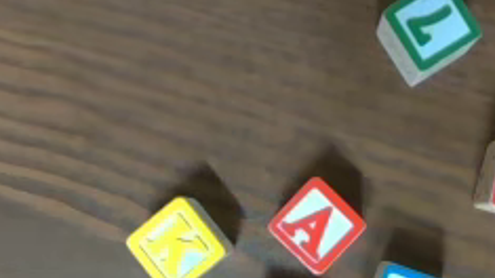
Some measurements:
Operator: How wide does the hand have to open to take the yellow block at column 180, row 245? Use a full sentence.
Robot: Measured across, the yellow block at column 180, row 245 comes to 0.033 m.
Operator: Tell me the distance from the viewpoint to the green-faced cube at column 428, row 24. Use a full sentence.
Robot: The range from the camera to the green-faced cube at column 428, row 24 is 0.274 m.
